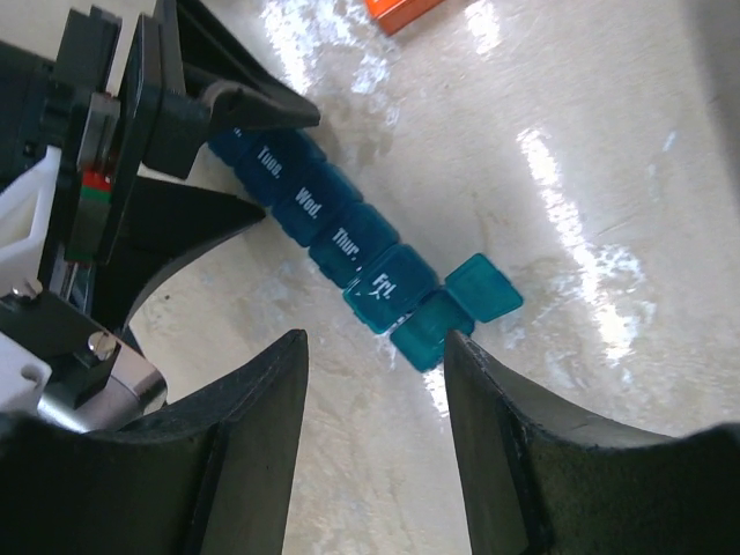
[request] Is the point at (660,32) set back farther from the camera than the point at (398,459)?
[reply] No
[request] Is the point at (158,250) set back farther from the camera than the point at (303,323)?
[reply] No
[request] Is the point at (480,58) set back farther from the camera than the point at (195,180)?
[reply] No
